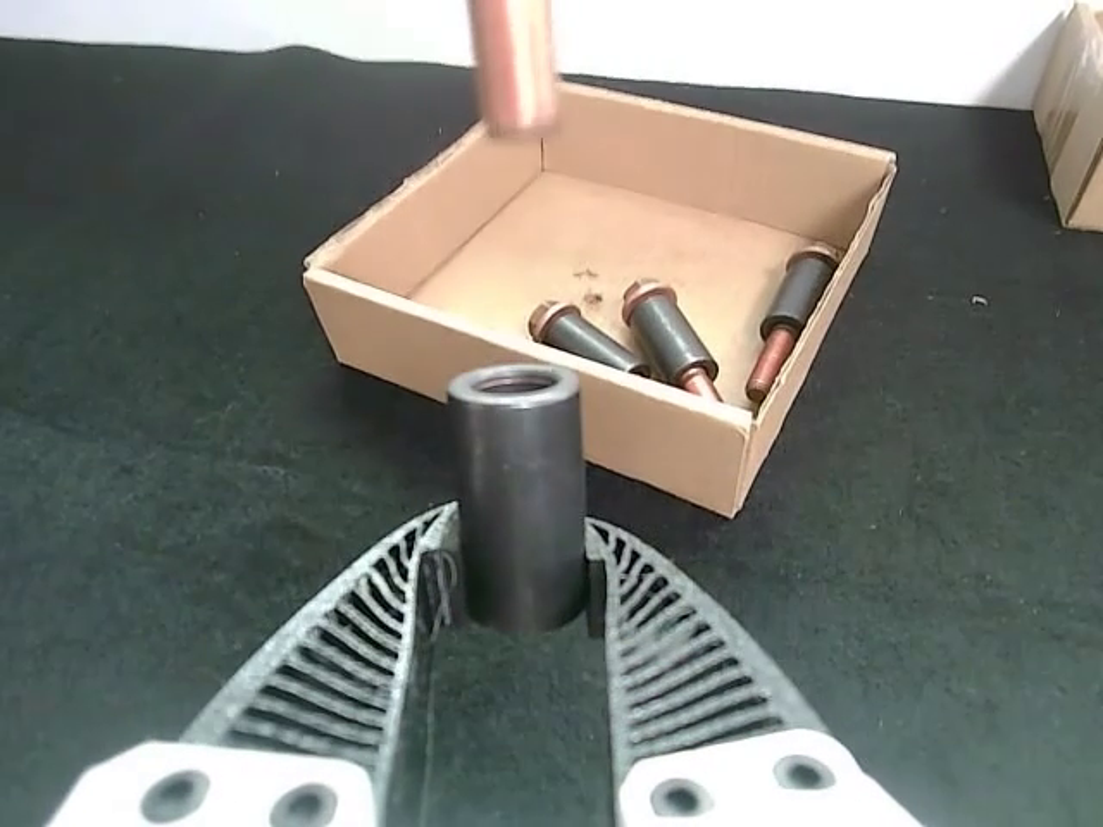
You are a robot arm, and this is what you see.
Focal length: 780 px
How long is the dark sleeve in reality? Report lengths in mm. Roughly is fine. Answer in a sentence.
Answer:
The object referred to as the dark sleeve is roughly 42mm long.
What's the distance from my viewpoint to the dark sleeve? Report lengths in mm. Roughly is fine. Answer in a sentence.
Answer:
Relative to the camera, the dark sleeve sits at a depth of 112mm.
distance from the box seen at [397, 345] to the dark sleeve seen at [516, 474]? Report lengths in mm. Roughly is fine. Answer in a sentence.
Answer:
A string stretched from the box to the dark sleeve would measure 162mm.
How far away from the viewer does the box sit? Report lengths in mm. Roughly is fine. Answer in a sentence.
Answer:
Looking through the camera, the box is about 265mm away.
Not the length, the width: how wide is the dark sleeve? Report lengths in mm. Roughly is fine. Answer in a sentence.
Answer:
The breadth of the dark sleeve is about 19mm.
